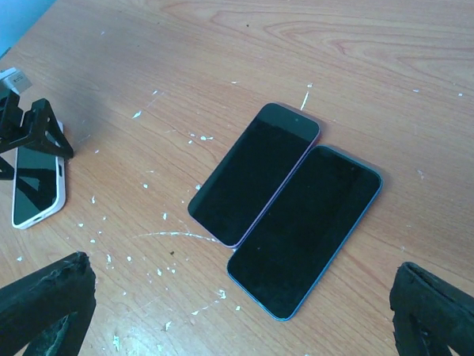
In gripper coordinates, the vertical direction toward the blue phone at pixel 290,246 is down.
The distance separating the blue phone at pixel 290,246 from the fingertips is 17.4 centimeters.
